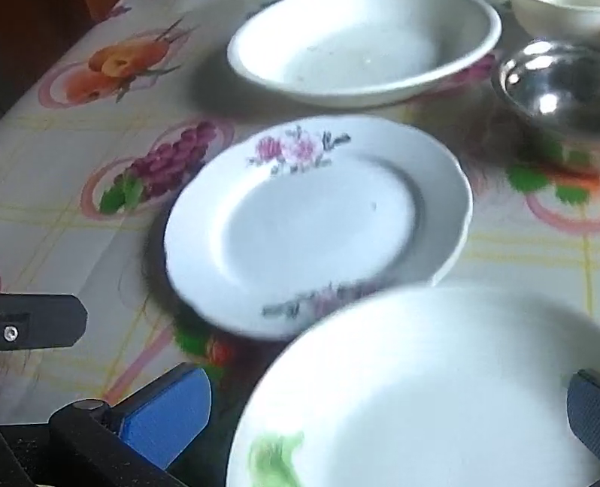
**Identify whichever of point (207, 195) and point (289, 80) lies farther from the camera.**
point (289, 80)

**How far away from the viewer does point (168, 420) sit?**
approximately 11.0 centimetres

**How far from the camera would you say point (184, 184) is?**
approximately 40.0 centimetres

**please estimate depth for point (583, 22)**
approximately 38.6 centimetres

